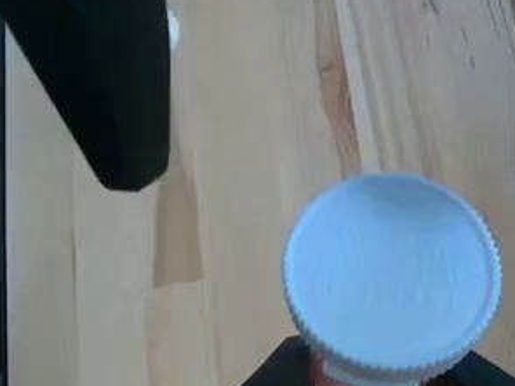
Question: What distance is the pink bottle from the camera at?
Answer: 69 mm

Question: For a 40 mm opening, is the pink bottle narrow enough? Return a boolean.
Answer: true

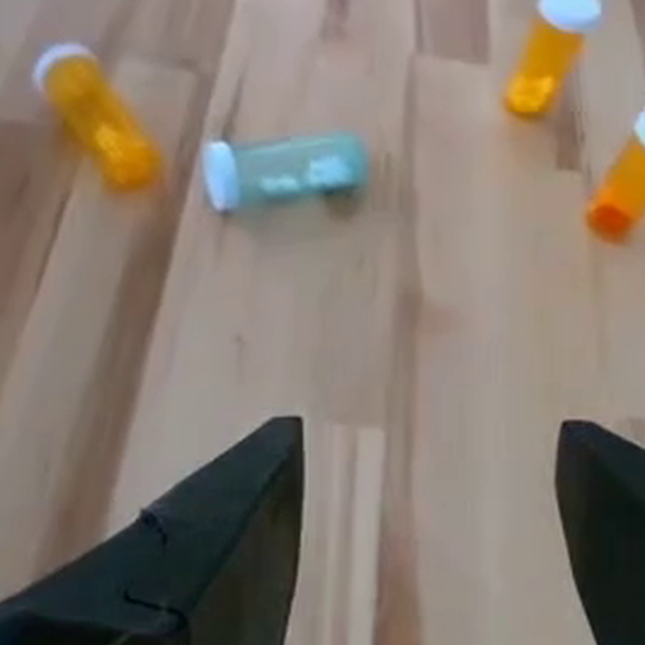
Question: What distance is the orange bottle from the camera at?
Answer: 320 mm

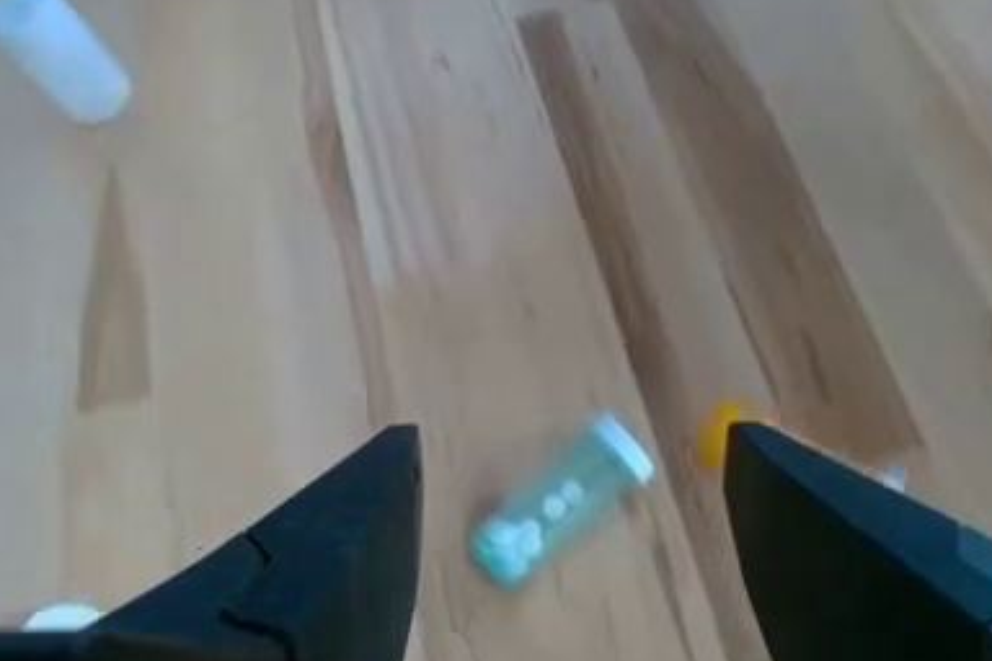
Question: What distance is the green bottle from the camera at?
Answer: 282 mm

